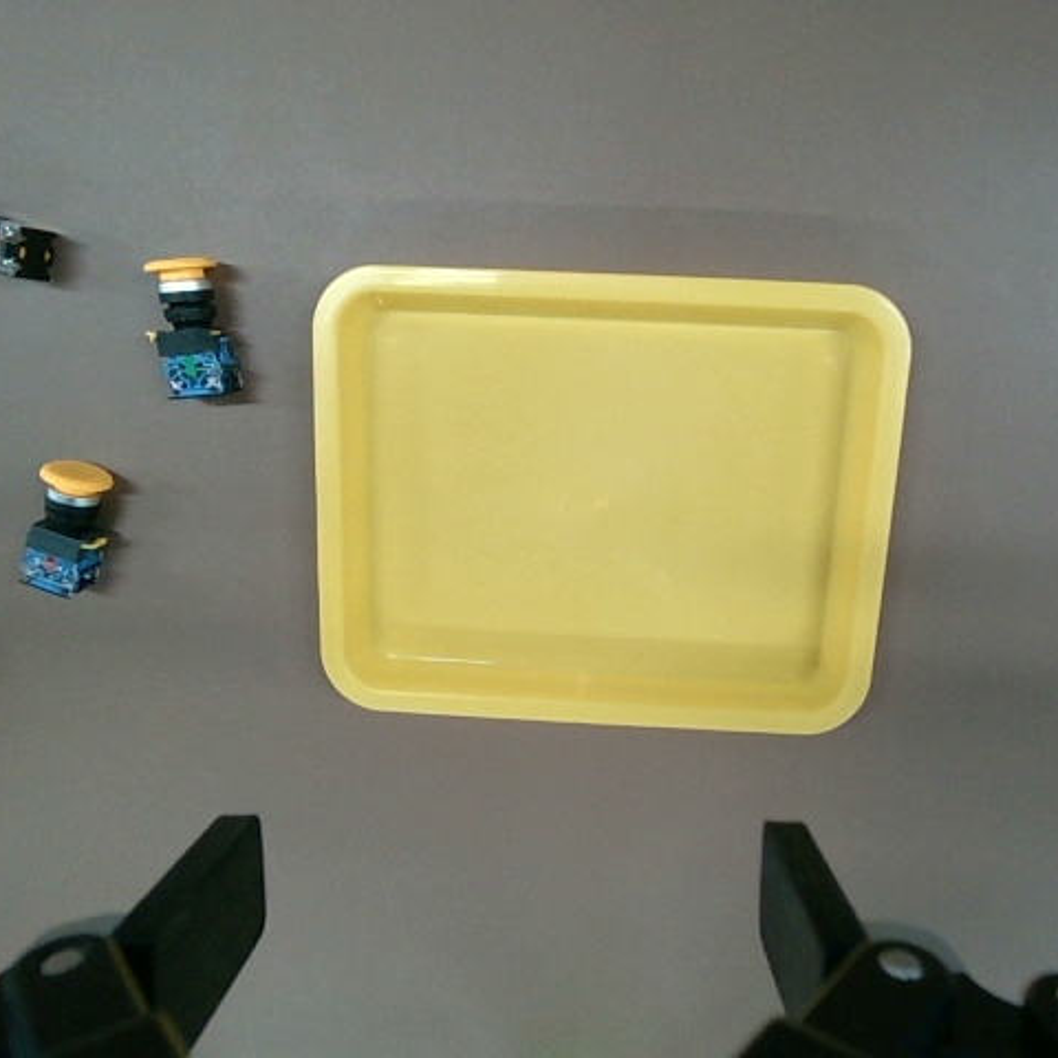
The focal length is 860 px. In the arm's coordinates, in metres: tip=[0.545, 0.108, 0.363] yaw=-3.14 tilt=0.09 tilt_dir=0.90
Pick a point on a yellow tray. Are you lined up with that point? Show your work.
Yellow tray: pixel (605, 497)
Spot straight below the gripper: (589, 517)
Offset right in the picture: about 0.010 m
Offset up in the picture: about 0.012 m
Picture right, in the arm's axes = (cos(yaw), sin(yaw)) = (cos(-3.14), sin(-3.14)) = (-1.000, -0.002)
Picture up, in the arm's axes = (-sin(yaw), cos(yaw)) = (0.002, -1.000)
Move = offset right * picture right + offset up * picture up = 0.010 * (-1.000, -0.002) + 0.012 * (0.002, -1.000) = (-0.010, -0.012) m
New position = tip + move = (0.545, 0.108) + (-0.010, -0.012) = (0.535, 0.096) m
Length of the move = sqrt((-0.010)^2 + (-0.012)^2) = 0.016 m
Lined up (within 0.02 m)? 0.016 < 0.02, so yes
